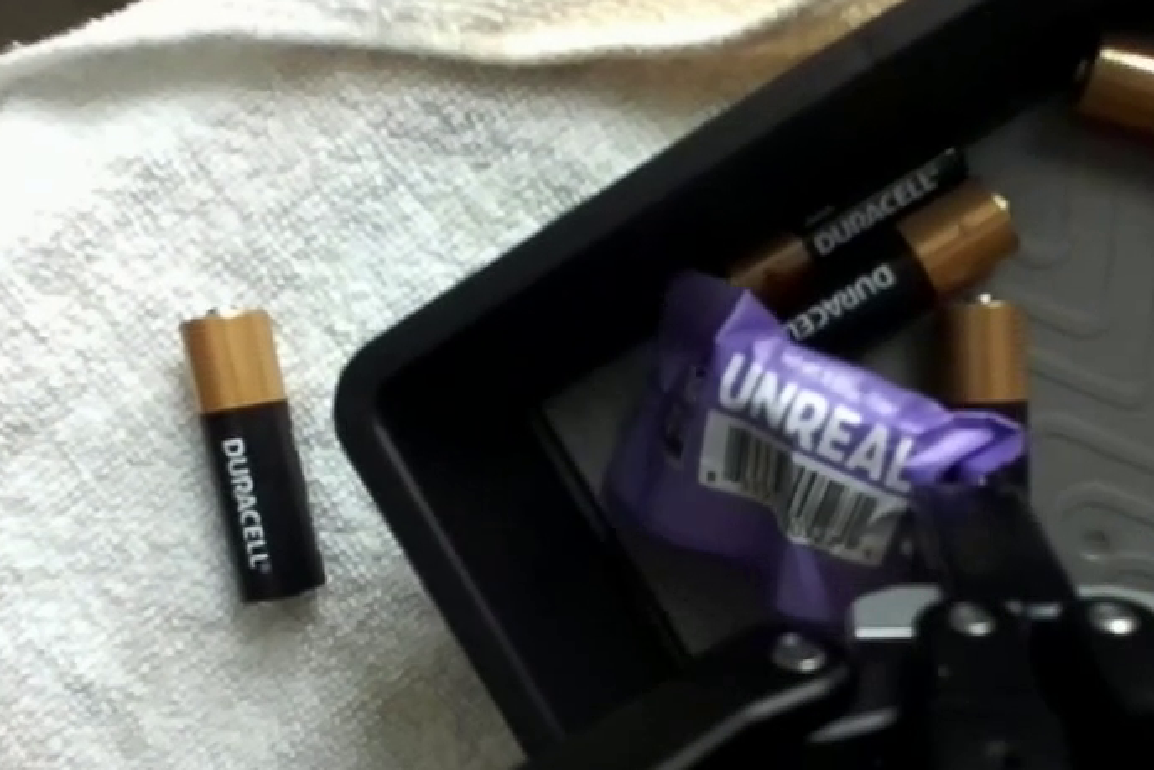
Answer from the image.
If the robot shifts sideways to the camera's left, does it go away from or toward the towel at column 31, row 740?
Toward
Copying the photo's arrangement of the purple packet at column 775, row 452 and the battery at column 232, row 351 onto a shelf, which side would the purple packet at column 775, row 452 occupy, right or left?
Right
